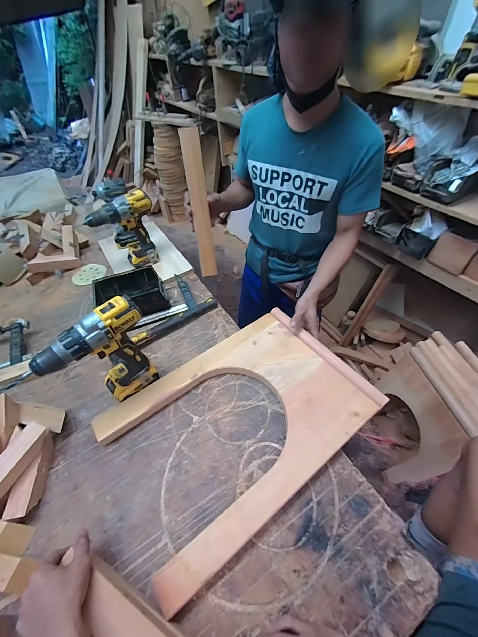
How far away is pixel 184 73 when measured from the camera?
1.89 metres

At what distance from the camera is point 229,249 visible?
248.4 cm

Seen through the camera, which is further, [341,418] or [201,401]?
[201,401]

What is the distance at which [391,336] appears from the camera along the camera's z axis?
1.52 meters

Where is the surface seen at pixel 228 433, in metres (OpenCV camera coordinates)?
(-0.025, 0.259, 0.601)

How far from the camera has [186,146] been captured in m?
0.69

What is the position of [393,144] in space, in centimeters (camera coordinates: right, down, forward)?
(59.8, -67.3, 103.4)

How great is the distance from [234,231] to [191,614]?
2.49 metres

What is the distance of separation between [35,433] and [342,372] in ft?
2.26

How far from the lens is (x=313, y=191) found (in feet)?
2.44

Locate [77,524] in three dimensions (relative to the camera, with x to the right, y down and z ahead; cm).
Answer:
(-30.4, 38.7, 50.2)

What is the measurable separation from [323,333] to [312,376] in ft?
3.73

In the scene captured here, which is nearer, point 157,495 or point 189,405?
point 157,495

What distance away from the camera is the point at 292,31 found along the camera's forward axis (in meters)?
0.52

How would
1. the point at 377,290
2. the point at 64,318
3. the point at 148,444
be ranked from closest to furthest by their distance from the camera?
1. the point at 148,444
2. the point at 64,318
3. the point at 377,290

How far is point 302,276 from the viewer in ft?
3.11

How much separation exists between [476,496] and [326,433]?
0.25m

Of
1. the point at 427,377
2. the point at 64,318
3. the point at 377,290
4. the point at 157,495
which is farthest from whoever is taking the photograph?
the point at 377,290

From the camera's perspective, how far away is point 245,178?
88.7 centimetres

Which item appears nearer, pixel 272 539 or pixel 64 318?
pixel 272 539

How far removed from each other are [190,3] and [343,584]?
2.92 meters

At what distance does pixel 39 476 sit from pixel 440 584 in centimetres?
74.2

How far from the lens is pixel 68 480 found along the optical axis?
0.55m
